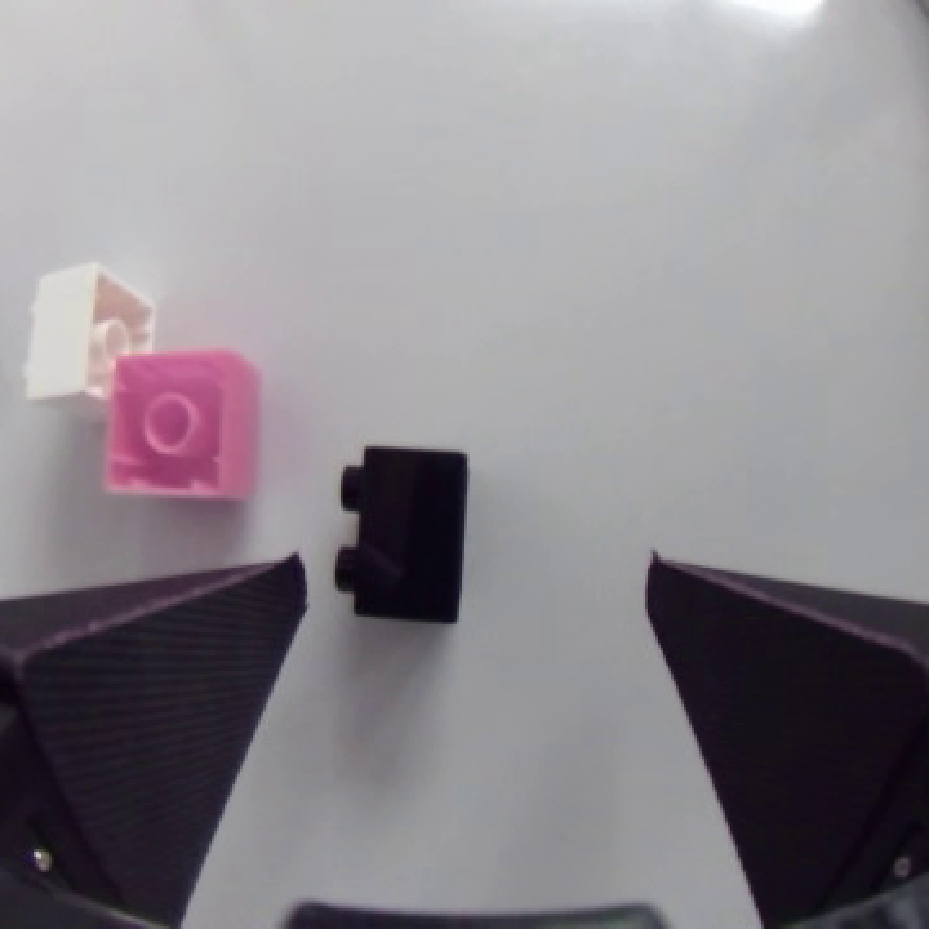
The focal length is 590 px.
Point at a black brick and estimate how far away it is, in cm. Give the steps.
Pixel: (401, 532)
Edges: (396, 618), (406, 450)
Span in the image = √((406 − 396)² + (618 − 450)²) = 168 px
Actual span ≈ 3.1 cm
Depth = focal length × actual span ÷ span in the image = 590 × 3.1 ÷ 168 = 10.9 cm
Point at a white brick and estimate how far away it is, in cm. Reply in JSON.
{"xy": [89, 331], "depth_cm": 11.0}
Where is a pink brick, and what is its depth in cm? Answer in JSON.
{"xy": [181, 419], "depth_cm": 11.9}
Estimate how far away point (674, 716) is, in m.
0.126
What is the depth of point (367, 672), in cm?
12.8
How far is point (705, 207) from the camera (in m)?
0.148
